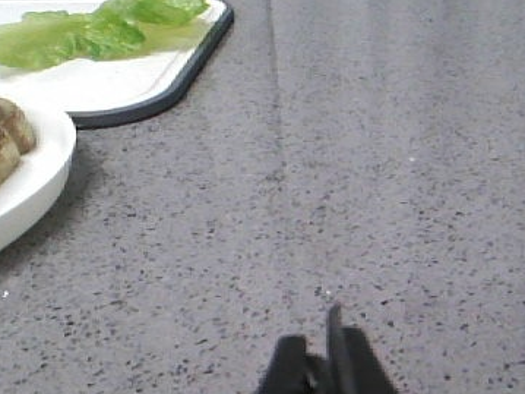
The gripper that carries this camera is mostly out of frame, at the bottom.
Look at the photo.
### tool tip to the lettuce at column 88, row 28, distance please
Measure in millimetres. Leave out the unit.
408

